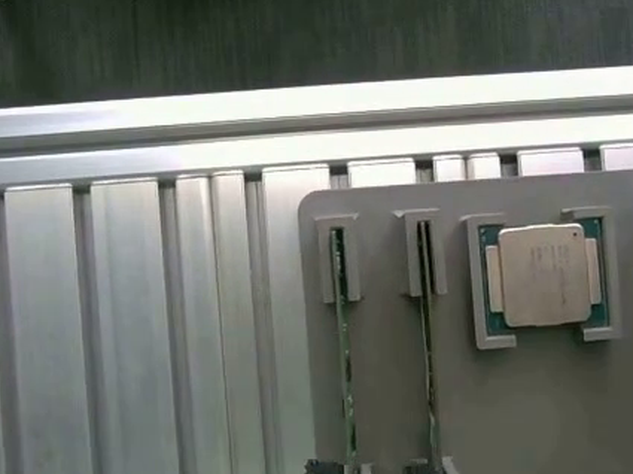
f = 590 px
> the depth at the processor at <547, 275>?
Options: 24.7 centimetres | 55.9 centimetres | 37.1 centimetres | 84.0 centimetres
24.7 centimetres
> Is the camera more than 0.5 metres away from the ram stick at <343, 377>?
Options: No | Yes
No
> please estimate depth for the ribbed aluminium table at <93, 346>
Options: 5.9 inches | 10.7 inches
10.7 inches
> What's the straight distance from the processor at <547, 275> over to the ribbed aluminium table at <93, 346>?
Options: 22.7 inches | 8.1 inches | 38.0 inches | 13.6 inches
8.1 inches
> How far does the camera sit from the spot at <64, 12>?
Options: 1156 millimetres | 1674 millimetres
1156 millimetres
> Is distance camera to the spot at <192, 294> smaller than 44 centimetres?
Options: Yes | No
Yes
